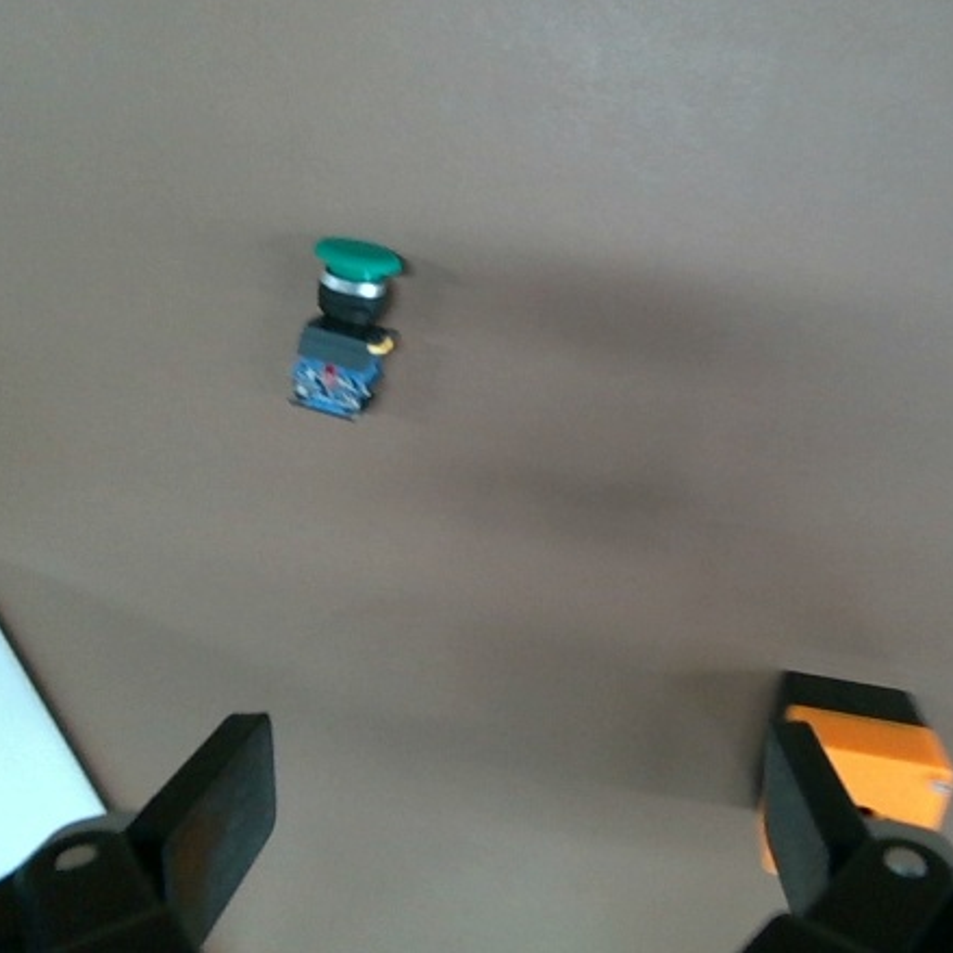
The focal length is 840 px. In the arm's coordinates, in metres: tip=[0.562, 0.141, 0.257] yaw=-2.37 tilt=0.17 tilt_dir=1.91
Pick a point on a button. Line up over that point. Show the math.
Button: pixel (359, 261)
Where the gripper would land: (593, 414)
Error right in the picture ~ -0.101 m
Error up in the picture ~ 0.076 m
Picture right, in the arm's axes = (cos(yaw), sin(yaw)) = (cos(-2.37), sin(-2.37)) = (-0.717, -0.697)
Picture up, in the arm's axes = (-sin(yaw), cos(yaw)) = (0.697, -0.717)
Move = error right * picture right + error up * picture up = -0.101 * (-0.717, -0.697) + 0.076 * (0.697, -0.717) = (0.125, 0.016) m
Target = tip + move = (0.562, 0.141) + (0.125, 0.016) = (0.687, 0.157) m
Distance to move = sqrt(0.125**2 + 0.016**2) = 0.126 m
Lined up to begin with (within 0.02 m)? 0.126 >= 0.02, so no
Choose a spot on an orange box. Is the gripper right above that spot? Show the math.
Orange box: pixel (873, 765)
Where the gripper would land: (593, 414)
Error right in the picture ~ 0.133 m
Error up in the picture ~ -0.154 m
Picture right, in the arm's axes = (cos(yaw), sin(yaw)) = (cos(-2.37), sin(-2.37)) = (-0.717, -0.697)
Picture up, in the arm's axes = (-sin(yaw), cos(yaw)) = (0.697, -0.717)
Move = error right * picture right + error up * picture up = 0.133 * (-0.717, -0.697) + (-0.154) * (0.697, -0.717) = (-0.203, 0.018) m
Target = tip + move = (0.562, 0.141) + (-0.203, 0.018) = (0.359, 0.159) m
Distance to move = sqrt((-0.203)**2 + 0.018**2) = 0.204 m
Lined up (within 0.02 m)? 0.204 >= 0.02, so no
